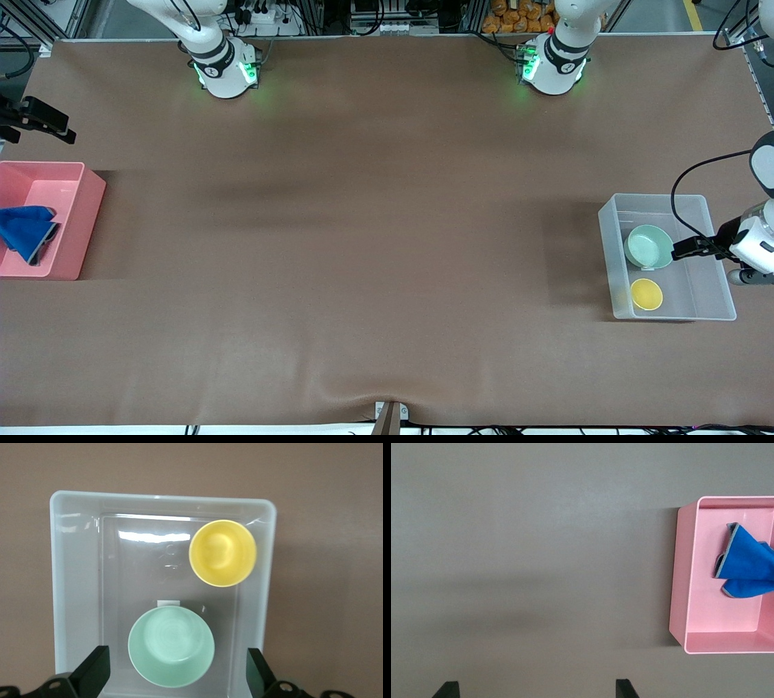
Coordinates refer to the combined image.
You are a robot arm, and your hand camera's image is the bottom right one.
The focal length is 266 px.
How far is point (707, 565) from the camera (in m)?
0.622
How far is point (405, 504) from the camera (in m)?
0.594
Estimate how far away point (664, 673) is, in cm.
67.7
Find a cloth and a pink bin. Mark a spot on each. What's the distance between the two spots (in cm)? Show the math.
Cloth: pixel (750, 563), depth ~ 56.2 cm
Pink bin: pixel (681, 579), depth ~ 57.1 cm
Offset in the image plane ~ 14.8 cm
Depth offset = 57.1 - 56.2 = 0.9 cm
Straight-line distance = sqrt(offset in the image plane**2 + depth offset**2) = sqrt(14.8**2 + 0.9**2) = 14.8 cm
